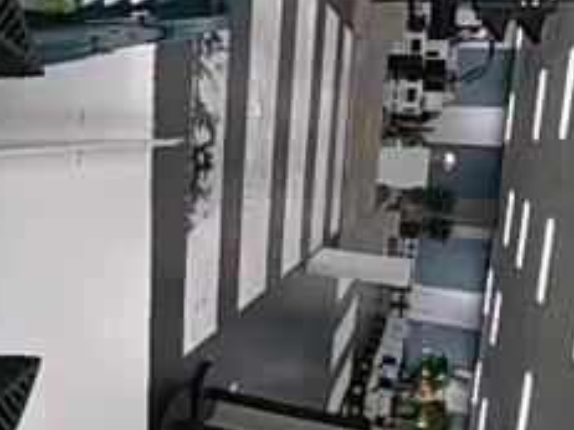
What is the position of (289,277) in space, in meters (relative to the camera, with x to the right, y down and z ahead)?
(0.009, 0.513, 4.461)

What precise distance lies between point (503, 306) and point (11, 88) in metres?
11.863

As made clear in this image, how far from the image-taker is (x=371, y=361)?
9.882 m

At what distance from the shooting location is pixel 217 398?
2828mm

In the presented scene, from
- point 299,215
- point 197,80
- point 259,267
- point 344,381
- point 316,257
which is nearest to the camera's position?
point 197,80

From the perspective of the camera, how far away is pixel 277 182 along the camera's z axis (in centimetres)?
381.7

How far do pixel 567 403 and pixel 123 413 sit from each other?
660.3cm

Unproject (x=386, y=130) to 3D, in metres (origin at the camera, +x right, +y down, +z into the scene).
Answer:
(1.668, -1.442, 9.423)

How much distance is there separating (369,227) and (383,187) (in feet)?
5.609

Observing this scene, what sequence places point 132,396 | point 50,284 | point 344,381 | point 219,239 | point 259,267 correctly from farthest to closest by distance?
point 344,381, point 259,267, point 219,239, point 132,396, point 50,284

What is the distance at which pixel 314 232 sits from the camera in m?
5.202

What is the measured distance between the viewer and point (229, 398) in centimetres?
281.4

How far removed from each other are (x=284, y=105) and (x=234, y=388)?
76.41 inches

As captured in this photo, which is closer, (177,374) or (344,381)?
(177,374)

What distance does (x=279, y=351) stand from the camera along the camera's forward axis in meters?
4.399

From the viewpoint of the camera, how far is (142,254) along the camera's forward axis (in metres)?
0.645

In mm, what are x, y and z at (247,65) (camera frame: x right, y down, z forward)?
(-231, -844, 3045)

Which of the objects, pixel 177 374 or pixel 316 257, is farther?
pixel 316 257

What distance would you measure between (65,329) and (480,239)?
13.562 m

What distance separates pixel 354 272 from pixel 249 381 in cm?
173.0

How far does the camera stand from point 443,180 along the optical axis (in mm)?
13322

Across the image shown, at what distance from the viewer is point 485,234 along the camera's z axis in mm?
13172

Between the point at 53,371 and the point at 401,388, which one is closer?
the point at 53,371
